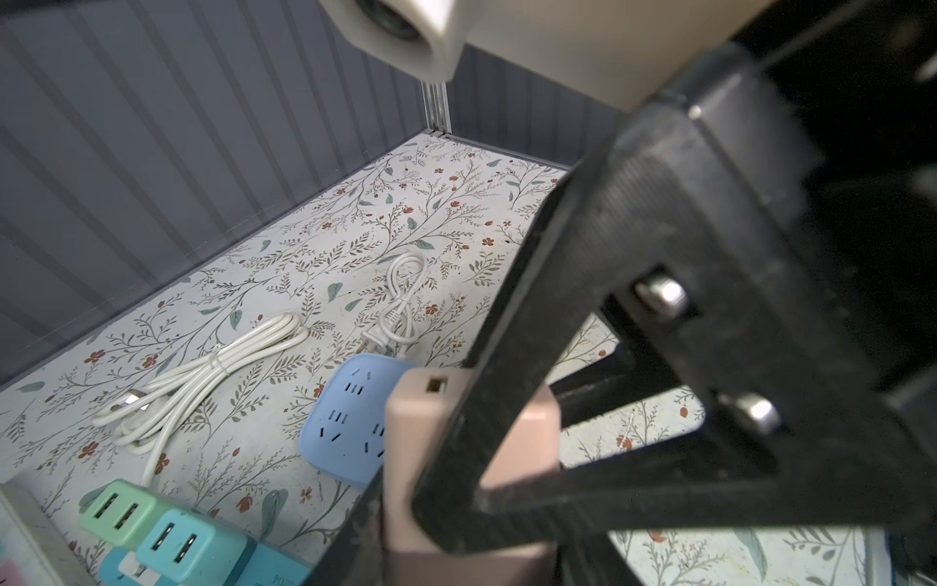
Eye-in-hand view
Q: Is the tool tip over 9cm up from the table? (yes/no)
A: Yes.
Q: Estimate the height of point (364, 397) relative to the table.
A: 3.0cm.
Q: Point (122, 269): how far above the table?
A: 2.9cm.
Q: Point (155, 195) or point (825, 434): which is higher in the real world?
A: Point (825, 434).
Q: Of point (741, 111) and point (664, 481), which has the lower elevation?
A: Point (664, 481).
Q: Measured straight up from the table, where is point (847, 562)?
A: 0.0cm.
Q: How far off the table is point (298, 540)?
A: 0.0cm.
